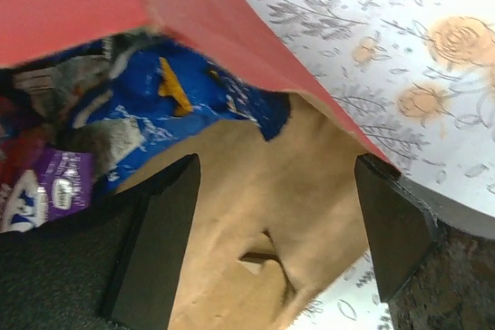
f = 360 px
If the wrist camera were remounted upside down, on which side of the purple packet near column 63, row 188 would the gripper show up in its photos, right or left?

Left

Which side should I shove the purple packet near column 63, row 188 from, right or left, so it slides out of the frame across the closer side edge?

Right

